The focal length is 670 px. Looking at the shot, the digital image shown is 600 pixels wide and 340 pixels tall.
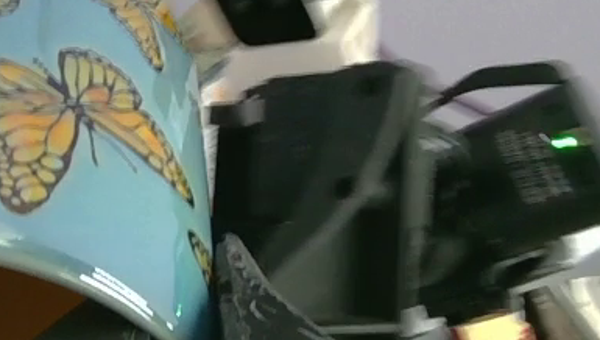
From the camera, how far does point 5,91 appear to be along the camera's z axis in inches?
4.16

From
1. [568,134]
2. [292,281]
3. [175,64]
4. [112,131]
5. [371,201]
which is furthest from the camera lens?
[568,134]

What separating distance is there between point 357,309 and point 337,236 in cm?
2.5

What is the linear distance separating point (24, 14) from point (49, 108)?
0.03 m

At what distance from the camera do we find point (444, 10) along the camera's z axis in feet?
2.66

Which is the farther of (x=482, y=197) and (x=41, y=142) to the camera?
(x=482, y=197)

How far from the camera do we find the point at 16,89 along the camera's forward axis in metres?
0.11

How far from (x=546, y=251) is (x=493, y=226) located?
0.08m

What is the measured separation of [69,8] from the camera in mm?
131

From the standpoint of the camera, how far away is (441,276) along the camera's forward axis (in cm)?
30.9

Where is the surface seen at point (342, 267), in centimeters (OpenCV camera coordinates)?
(1.1, 2.8, 20.0)

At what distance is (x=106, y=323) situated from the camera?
0.09 meters

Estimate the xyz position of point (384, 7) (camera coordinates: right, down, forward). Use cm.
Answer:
(9.7, -19.5, 82.0)

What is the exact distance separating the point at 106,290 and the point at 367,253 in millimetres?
128

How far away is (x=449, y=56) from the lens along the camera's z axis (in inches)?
33.22

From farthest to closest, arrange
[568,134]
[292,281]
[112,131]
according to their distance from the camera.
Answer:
[568,134] > [292,281] > [112,131]

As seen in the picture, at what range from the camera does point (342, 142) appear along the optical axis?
0.20 metres

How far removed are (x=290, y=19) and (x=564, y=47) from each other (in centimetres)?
65.4

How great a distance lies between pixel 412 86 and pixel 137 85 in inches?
3.97

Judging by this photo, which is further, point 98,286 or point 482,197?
point 482,197

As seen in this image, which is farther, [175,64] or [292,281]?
[292,281]

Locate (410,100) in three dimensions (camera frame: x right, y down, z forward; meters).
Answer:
(0.031, -0.020, 0.203)

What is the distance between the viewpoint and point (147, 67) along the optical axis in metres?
0.13
